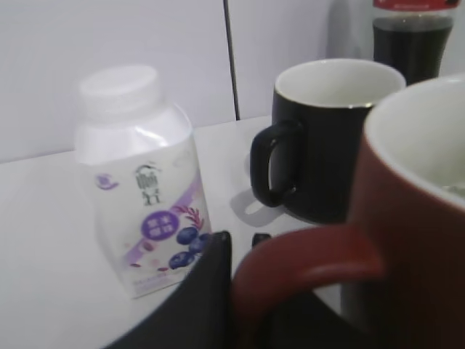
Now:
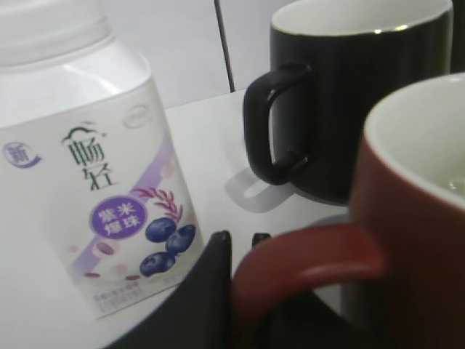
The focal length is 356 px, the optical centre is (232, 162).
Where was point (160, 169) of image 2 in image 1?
[192, 193]
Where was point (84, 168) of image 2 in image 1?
[143, 191]
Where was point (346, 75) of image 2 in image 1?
[327, 133]
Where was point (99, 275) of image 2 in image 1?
[140, 266]
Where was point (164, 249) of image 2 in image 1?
[187, 250]
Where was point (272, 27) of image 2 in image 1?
[275, 91]
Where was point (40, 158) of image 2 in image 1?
[117, 184]
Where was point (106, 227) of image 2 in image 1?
[150, 231]
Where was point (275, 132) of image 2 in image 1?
[272, 165]
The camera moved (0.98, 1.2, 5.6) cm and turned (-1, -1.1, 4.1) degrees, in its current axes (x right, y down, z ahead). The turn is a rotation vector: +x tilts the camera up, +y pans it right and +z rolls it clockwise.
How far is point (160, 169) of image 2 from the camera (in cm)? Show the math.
Match in image 1: (192, 193)
Lens distortion: small
Corrected for the turn = (192, 193) rotated by (1, 1.1, -4.1) degrees = (201, 189)
Parallax in x = 201 − 160 = 41 px
Pixels from centre = 201 − 232 = -31 px
Depth = (focal length × move right − pixels from centre × move ahead) / parallax = (356 × 0.98 − (-31) × 5.6) / 41 = (348.88 − (-173.6)) / 41 = 522.48 / 41 = 12.7 cm
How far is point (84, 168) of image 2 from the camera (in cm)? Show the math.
Match in image 1: (143, 191)
Lens distortion: small
Corrected for the turn = (143, 191) rotated by (1, 1.1, -4.1) degrees = (152, 191)
Parallax in x = 152 − 84 = 68 px
Pixels from centre = 152 − 232 = -80 px
Depth = (focal length × move right − pixels from centre × move ahead) / parallax = (356 × 0.98 − (-80) × 5.6) / 68 = (348.88 − (-448)) / 68 = 796.88 / 68 = 11.7 cm
